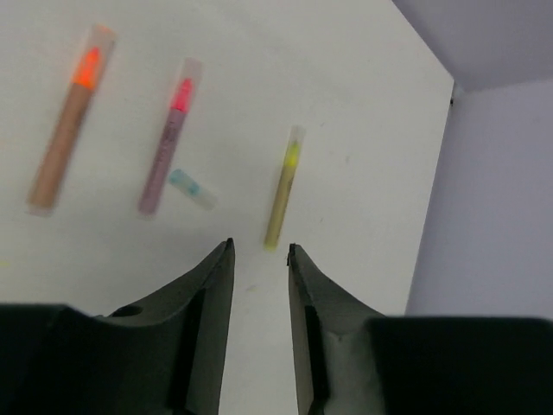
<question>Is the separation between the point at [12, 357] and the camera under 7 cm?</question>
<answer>Yep</answer>
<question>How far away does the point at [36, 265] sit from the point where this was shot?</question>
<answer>20.1 cm</answer>
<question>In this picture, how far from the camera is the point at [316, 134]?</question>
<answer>34.1 cm</answer>
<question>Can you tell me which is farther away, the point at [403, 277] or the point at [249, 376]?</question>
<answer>The point at [403, 277]</answer>
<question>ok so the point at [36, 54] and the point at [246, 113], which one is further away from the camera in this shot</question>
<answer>The point at [246, 113]</answer>
